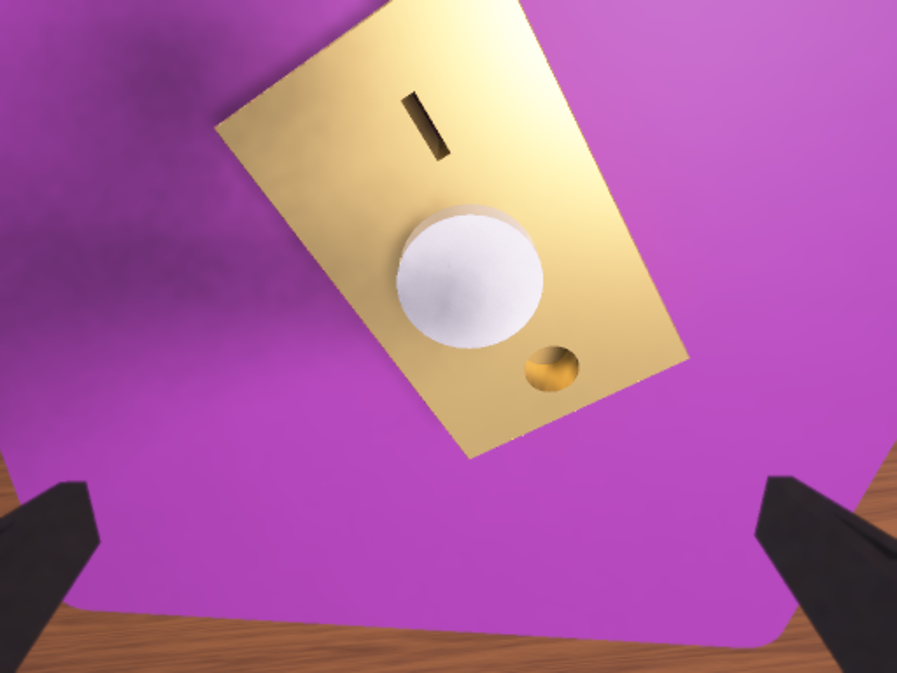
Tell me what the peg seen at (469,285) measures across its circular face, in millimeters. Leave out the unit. 45
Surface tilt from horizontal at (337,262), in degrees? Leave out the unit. 0
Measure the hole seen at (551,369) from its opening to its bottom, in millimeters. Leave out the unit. 19
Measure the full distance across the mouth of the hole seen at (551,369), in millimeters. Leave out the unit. 19
